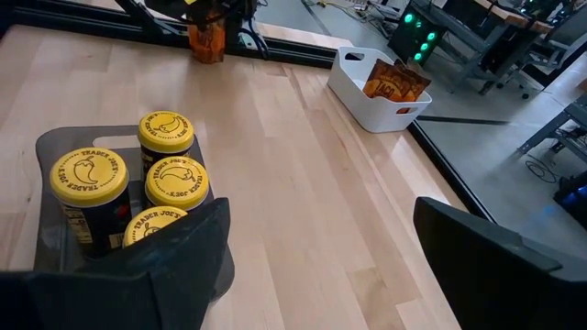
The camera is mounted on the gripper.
What's the camera depth reading for the yellow-lidded brown jar near 88,174? Use metres. Round it. Answer: 0.22
I need to know whether the yellow-lidded spice jar near 160,215 is less than 0.35 m from the hand's fingertips. Yes or no? Answer: yes
lateral offset of the yellow-lidded brown jar near 88,174 from the gripper fingers? Use metres. Round it. Positive means left. Answer: 0.16
